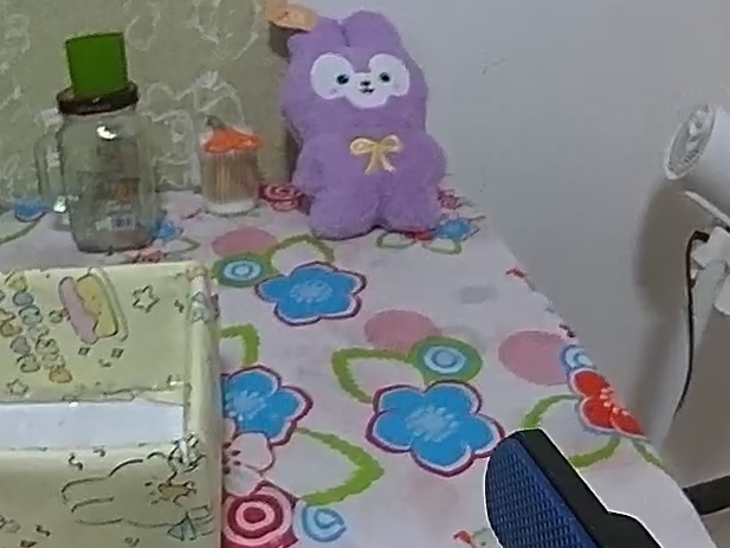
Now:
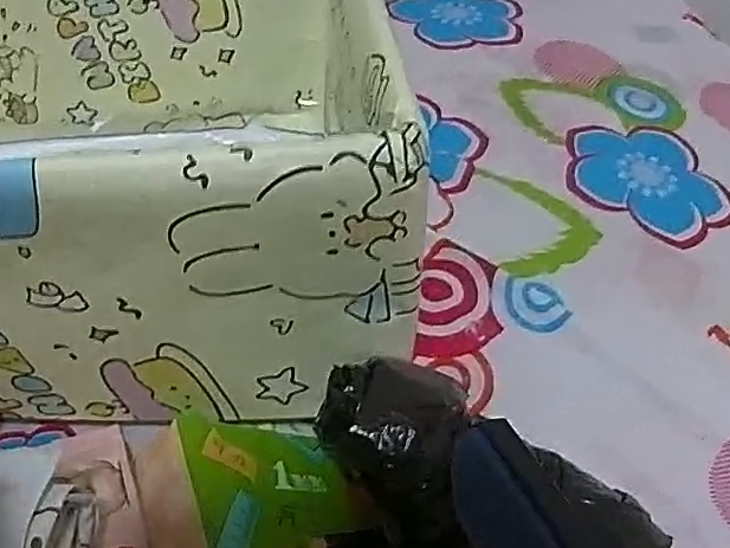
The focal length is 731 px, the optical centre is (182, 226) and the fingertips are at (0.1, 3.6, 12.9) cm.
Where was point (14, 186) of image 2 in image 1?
out of view
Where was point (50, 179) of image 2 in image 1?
out of view
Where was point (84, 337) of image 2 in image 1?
[17, 546]
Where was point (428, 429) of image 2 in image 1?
out of view
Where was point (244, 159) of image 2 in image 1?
[100, 455]
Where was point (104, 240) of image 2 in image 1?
[28, 494]
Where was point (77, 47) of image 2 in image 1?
[14, 343]
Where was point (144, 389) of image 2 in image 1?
out of view
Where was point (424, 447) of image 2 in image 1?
out of view
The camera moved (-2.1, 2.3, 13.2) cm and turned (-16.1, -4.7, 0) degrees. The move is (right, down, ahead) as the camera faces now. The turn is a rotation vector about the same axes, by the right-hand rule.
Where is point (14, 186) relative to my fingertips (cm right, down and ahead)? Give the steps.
Same point in image 1: out of view, so can't triangulate
Estimated depth ≈ 15.3 cm
Right of the camera = (x - centre x) × depth / focal length = (14 - 182) × 15.3 / 731 = -3.5 cm
Down from the camera = (y - centre y) × depth / focal length = (186 - 226) × 15.3 / 731 = -0.8 cm
Offset = (right, down, depth) - fingertips = (-3.5, -0.8, 15.3) - (0.1, 3.6, 12.9) = (-3.6, -4.4, 2.4) cm
Between the fingers? no
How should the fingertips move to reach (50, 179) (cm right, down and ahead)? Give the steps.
Same point in image 1: out of view, so can't triangulate
Estimated depth ≈ 15.2 cm
Right of the camera = (x - centre x) × depth / focal length = (50 - 182) × 15.2 / 731 = -2.7 cm
Down from the camera = (y - centre y) × depth / focal length = (179 - 226) × 15.2 / 731 = -1.0 cm
Offset = (right, down, depth) - fingertips = (-2.7, -1.0, 15.2) - (0.1, 3.6, 12.9) = (-2.8, -4.6, 2.3) cm
Between the fingers? no
